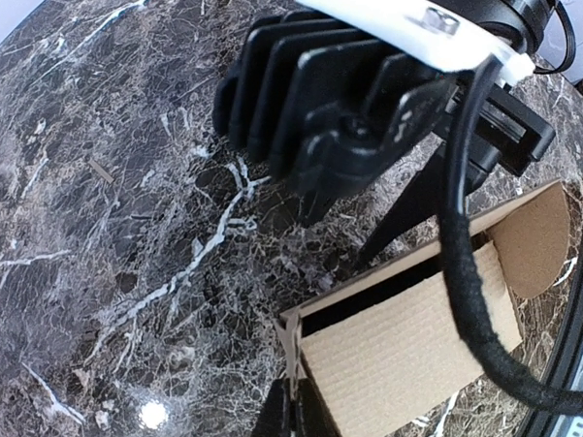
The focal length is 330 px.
### Which is closest to the camera between the spot at <523, 29> and the spot at <182, 11>?
(1) the spot at <523, 29> (2) the spot at <182, 11>
1

### For this photo, is the spot at <435, 284> or the spot at <173, 25> closer to the camera?
(1) the spot at <173, 25> (2) the spot at <435, 284>
2

### Which one is closer to the lens, the spot at <534, 133> or the spot at <361, 213>, in this image?
(1) the spot at <534, 133> (2) the spot at <361, 213>
1

### how far away is the spot at <512, 412> from the camera in this shot
(1) 0.139m (2) 0.225m
2

### Give an estimate of the distance between the spot at <182, 11> and the spot at <435, 284>.
(1) 0.334m (2) 0.610m
1

